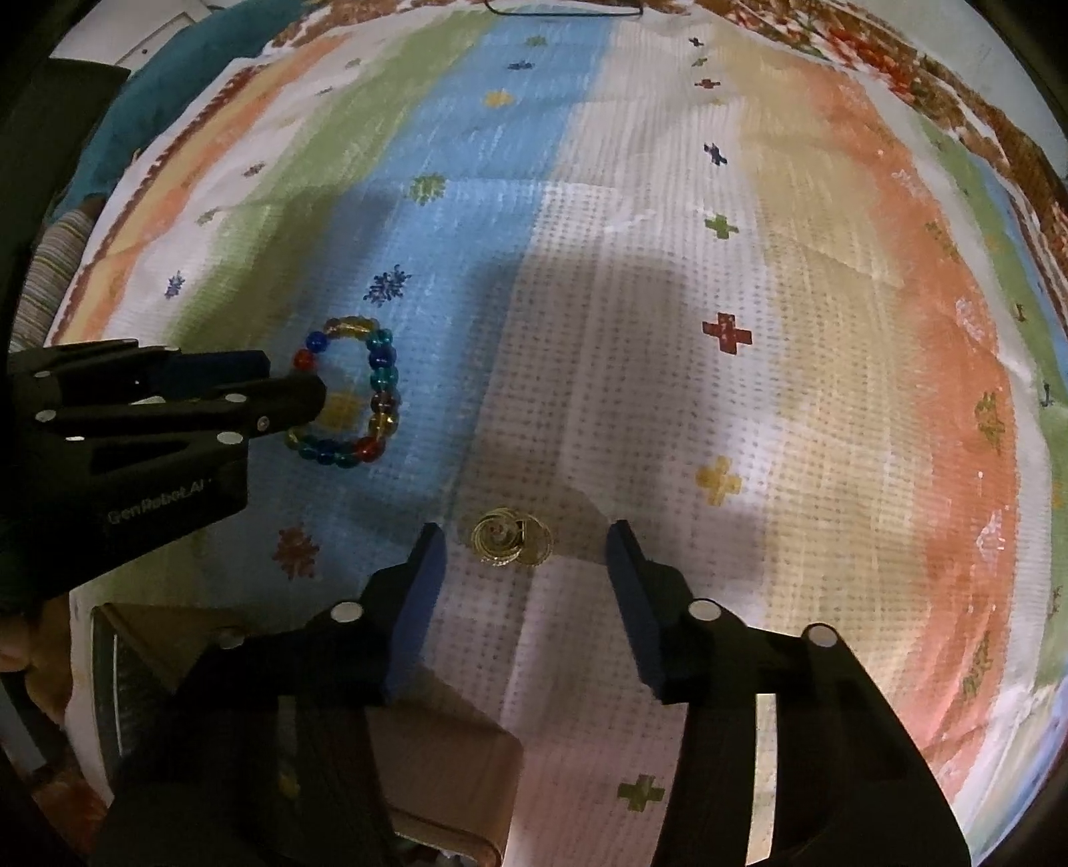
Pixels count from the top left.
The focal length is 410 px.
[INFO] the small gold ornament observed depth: 0.13 m
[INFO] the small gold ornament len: 0.03 m
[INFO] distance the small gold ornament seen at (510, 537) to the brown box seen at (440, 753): 0.08 m
